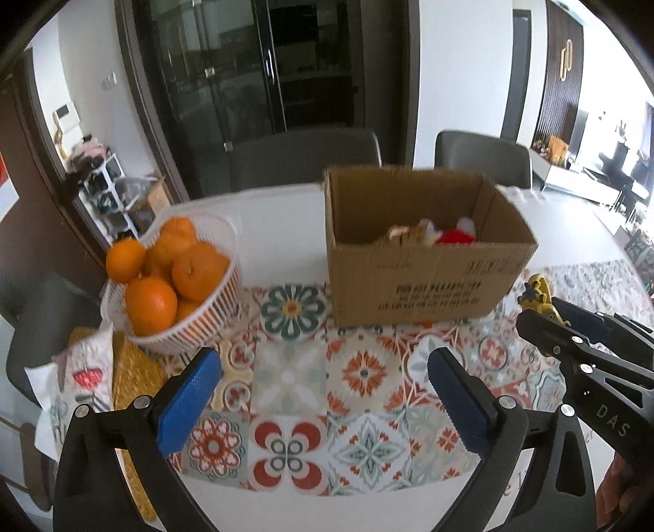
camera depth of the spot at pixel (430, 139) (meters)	1.183
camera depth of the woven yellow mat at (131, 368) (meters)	0.227
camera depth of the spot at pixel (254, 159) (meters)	0.538
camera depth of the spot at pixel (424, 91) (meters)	0.963
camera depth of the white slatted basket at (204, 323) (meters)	0.297
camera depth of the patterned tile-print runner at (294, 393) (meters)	0.277
